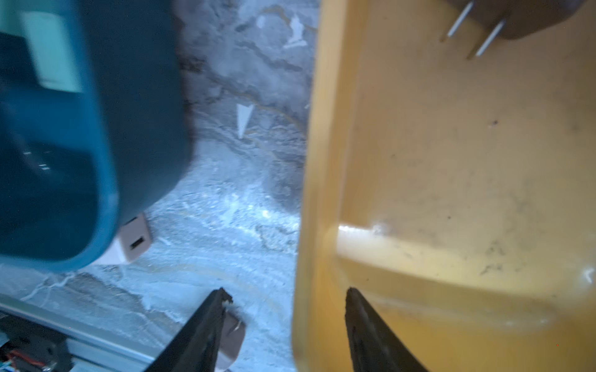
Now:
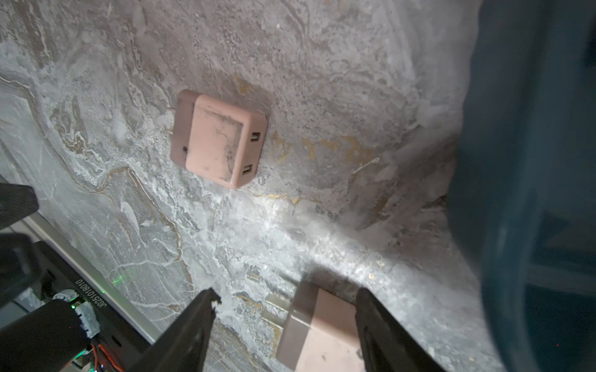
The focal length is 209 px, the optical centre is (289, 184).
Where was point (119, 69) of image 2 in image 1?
out of view
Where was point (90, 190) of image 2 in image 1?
out of view
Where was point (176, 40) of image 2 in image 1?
out of view
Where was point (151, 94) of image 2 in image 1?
out of view
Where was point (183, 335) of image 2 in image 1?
on the gripper
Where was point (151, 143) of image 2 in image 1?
out of view
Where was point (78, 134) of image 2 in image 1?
out of view
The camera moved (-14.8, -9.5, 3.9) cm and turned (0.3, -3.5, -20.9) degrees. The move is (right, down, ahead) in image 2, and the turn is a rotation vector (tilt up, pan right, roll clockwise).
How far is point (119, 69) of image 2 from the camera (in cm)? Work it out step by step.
Match in image 1: out of view, so can't triangulate
Estimated depth ≈ 15.8 cm
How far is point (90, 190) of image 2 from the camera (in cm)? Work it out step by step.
Match in image 1: out of view, so can't triangulate
Estimated depth ≈ 19.7 cm
